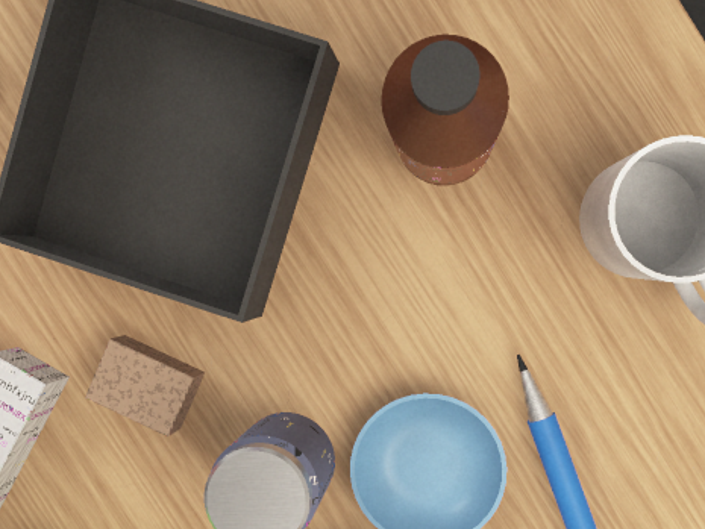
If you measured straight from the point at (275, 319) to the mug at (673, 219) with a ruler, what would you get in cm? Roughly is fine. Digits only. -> 27
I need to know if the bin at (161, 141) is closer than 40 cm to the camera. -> Nope.
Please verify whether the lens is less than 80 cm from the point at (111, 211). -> Yep.
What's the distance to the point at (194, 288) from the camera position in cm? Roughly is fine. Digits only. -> 60
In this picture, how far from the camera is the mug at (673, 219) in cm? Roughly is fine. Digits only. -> 56
